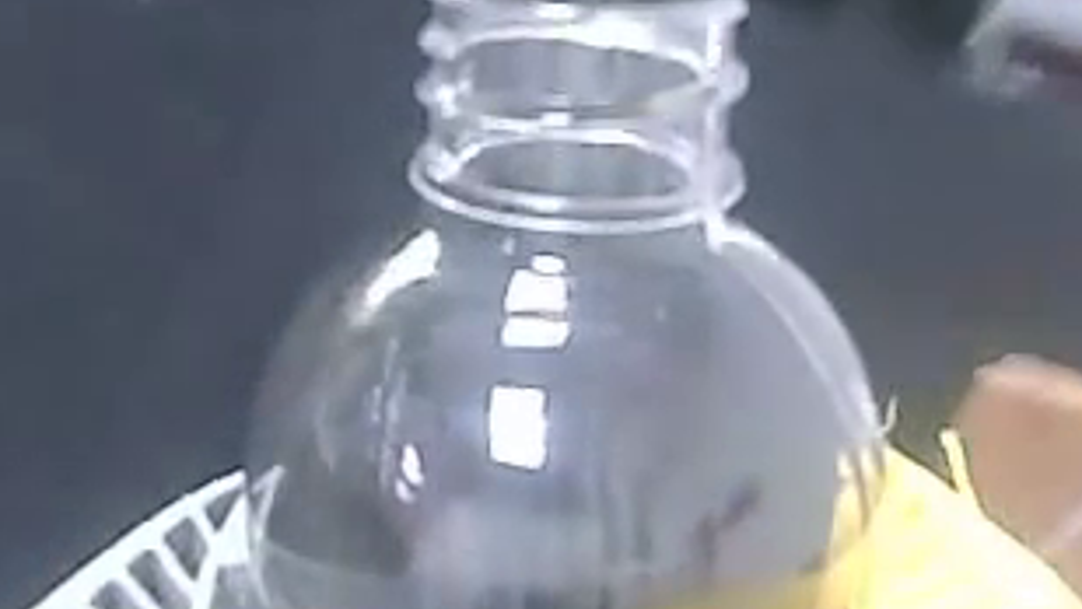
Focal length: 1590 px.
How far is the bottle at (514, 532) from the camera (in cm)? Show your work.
True span ≈ 4.0 cm
Endpoints: (253, 532), (863, 532)
Span in pixels = 863 - 253 = 610 px
Distance = focal length * true span / span in pixels = 1590 * 4.0 / 610 = 10.4 cm
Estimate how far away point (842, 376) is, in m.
0.11
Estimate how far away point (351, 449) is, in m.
0.10
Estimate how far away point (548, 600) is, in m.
0.10
